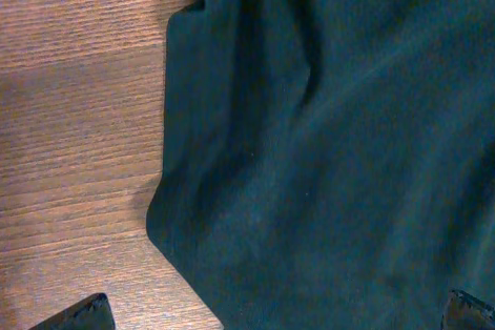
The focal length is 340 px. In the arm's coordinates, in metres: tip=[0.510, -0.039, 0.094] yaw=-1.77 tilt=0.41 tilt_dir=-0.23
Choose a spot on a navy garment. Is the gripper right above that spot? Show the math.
Navy garment: pixel (390, 150)
Spot straight below the gripper: (275, 241)
Offset right in the picture ≈ 0.064 m
Offset up in the picture ≈ 0.053 m
Picture right, in the arm's axes = (cos(yaw), sin(yaw)) = (cos(-1.77), sin(-1.77)) = (-0.198, -0.980)
Picture up, in the arm's axes = (-sin(yaw), cos(yaw)) = (0.980, -0.198)
Move = offset right × picture right + offset up × picture up = 0.064 × (-0.198, -0.980) + 0.053 × (0.980, -0.198) = (0.039, -0.073) m
Target = tip + move = (0.510, -0.039) + (0.039, -0.073) = (0.549, -0.112) m
Distance to move = √(0.039² + (-0.073)²) = 0.083 m
Lined up (within 0.02 m)? 0.083 ≥ 0.02, so no
